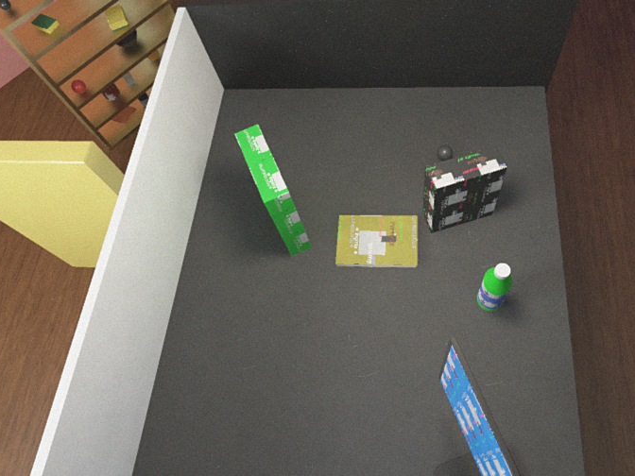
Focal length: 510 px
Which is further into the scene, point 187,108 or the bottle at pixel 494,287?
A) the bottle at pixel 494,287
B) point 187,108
B
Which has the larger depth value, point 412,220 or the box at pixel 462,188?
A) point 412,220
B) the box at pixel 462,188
A
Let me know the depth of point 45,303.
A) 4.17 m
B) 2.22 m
B
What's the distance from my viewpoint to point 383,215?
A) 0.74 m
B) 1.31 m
B
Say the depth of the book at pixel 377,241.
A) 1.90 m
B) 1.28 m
B
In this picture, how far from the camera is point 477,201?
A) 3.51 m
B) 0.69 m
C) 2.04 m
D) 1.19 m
D
